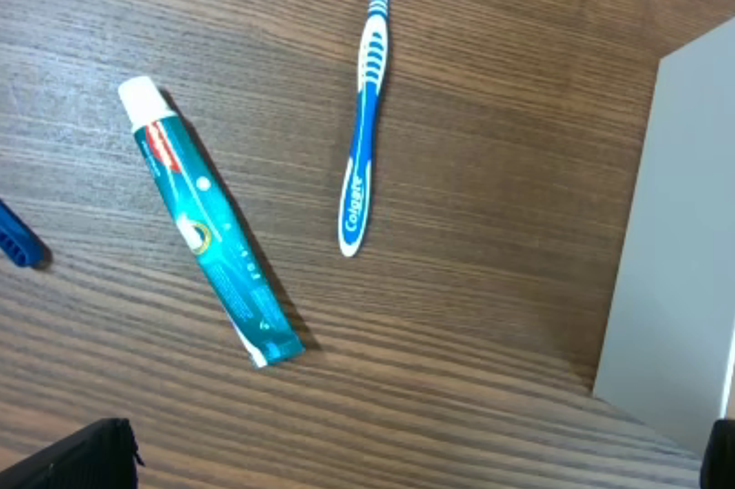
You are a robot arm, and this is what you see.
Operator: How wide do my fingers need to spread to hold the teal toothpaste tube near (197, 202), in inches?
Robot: 0.9
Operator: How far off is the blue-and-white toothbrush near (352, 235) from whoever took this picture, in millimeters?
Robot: 285
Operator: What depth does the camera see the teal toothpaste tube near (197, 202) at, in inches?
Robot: 10.4
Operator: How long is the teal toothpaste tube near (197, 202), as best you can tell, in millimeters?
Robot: 145
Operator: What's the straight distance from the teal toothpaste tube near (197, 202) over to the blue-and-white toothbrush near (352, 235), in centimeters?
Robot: 7.2
